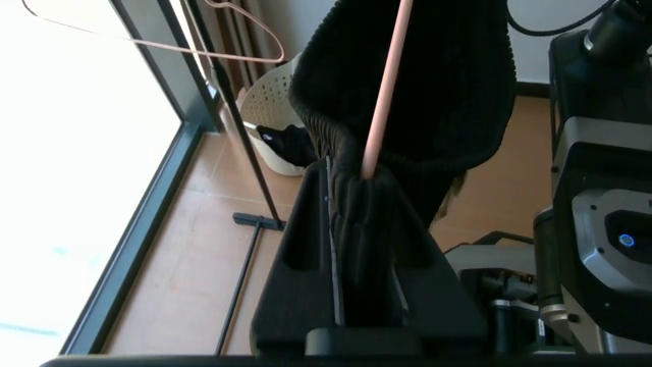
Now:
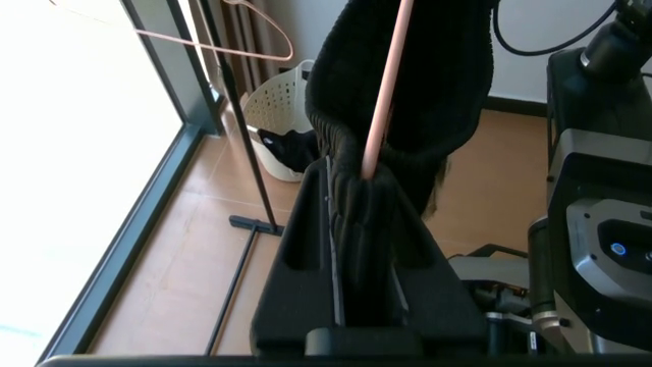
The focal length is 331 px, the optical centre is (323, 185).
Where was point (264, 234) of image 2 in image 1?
[268, 230]
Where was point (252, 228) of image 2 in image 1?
[256, 225]
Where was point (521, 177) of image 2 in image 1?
[525, 161]
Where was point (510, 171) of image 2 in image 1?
[514, 155]
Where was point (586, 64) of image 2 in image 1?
[589, 48]
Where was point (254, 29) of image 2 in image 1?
[247, 22]
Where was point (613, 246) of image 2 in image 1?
[621, 237]
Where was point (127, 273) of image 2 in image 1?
[135, 275]
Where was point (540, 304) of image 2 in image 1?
[547, 297]
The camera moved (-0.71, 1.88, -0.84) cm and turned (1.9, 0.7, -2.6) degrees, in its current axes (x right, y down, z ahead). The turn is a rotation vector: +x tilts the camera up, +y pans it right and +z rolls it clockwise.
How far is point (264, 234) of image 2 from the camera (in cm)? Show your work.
In image 1: (268, 230)
Lens distortion: small
Corrected for the turn = (268, 230) rotated by (-1.9, -0.7, 2.6) degrees = (261, 239)
Shift in y = 239 - 234 = 5 px, too small to triangulate
Estimated depth ~ 139.5 cm
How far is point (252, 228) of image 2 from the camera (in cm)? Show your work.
In image 1: (256, 225)
Lens distortion: small
Corrected for the turn = (256, 225) rotated by (-1.9, -0.7, 2.6) degrees = (249, 233)
Shift in y = 233 - 228 = 5 px, too small to triangulate
Estimated depth ~ 140.5 cm
